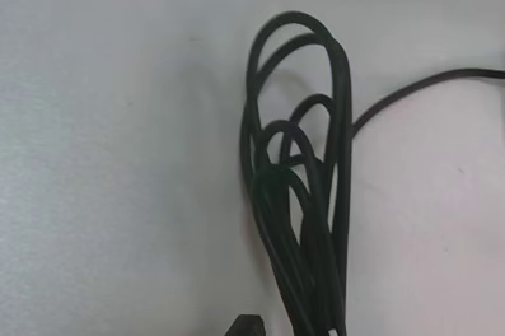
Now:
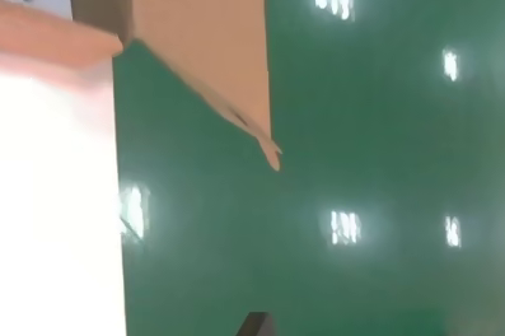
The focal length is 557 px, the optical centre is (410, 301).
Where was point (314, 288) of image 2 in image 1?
out of view
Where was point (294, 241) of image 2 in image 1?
out of view
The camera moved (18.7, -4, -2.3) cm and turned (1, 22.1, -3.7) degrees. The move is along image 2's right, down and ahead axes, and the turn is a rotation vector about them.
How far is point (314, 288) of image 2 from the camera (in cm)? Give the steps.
In image 1: out of view, so can't triangulate
Depth by eye: about 128.4 cm
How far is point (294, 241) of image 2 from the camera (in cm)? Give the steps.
In image 1: out of view, so can't triangulate
Depth by eye: about 123.5 cm
